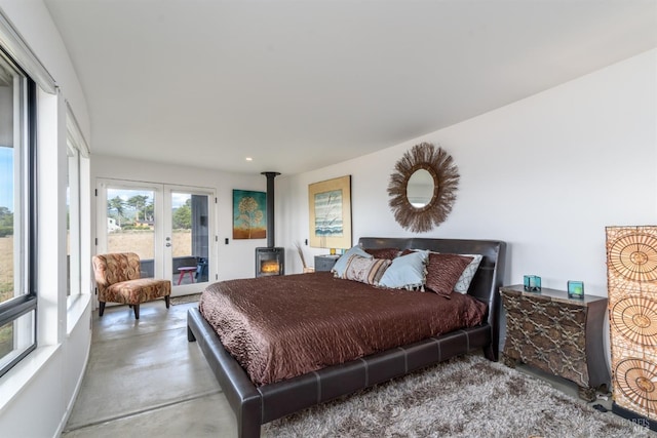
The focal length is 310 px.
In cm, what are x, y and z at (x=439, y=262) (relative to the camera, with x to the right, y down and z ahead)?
(110, 42, 302)

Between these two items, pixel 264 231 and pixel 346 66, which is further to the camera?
pixel 264 231

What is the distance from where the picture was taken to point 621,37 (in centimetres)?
194

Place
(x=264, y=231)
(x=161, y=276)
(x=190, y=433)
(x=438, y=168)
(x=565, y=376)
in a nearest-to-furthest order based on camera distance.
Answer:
(x=190, y=433)
(x=565, y=376)
(x=438, y=168)
(x=161, y=276)
(x=264, y=231)

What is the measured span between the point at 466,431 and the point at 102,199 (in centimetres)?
561

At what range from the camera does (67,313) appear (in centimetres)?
220

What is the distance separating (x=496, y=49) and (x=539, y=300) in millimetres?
1857

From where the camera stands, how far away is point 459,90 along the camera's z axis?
8.70ft

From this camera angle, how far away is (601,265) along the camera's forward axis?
232 centimetres

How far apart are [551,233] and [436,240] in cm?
108

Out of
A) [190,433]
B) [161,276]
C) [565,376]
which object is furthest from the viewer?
[161,276]

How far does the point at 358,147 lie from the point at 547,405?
340cm

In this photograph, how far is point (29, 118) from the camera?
5.55 ft

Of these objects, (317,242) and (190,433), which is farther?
(317,242)

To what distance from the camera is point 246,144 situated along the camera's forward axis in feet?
13.7

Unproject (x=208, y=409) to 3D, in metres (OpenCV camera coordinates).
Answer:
(-0.82, 1.31, 2.10)

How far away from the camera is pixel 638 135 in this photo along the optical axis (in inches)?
85.0

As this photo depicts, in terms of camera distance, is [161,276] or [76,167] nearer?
[76,167]

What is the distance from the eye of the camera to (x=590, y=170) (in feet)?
7.89

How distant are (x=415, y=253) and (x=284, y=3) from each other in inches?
95.7

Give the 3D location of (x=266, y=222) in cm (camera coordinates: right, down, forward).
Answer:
(-134, 7, 661)

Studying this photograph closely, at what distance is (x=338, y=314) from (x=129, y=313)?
3.84 meters

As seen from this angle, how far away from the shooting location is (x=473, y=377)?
2434 mm
